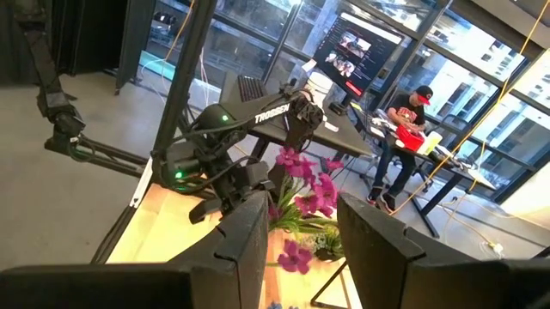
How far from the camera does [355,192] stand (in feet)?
10.01

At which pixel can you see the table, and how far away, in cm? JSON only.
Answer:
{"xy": [339, 135], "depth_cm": 140.2}

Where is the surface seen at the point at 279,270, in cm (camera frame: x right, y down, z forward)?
(-0.3, 31.2, 74.9)

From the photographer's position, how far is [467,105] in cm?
380.4

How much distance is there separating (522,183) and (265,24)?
4.68 m

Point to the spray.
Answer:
(325, 190)

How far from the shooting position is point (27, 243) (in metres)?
1.29

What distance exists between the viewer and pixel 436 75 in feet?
11.96

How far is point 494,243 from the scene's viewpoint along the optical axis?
3.48 m

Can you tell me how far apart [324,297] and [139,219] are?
520 mm

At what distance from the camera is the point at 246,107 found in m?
0.53

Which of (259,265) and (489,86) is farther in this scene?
(489,86)

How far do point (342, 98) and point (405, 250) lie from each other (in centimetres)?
178.7

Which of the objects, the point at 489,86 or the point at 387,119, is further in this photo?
the point at 489,86

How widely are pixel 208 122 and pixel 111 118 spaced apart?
7.279ft

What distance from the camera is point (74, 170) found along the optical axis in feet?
5.68

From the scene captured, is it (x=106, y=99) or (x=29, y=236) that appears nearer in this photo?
(x=29, y=236)

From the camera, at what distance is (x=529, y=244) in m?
3.98

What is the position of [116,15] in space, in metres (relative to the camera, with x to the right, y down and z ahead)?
(-1.537, -1.300, 2.578)
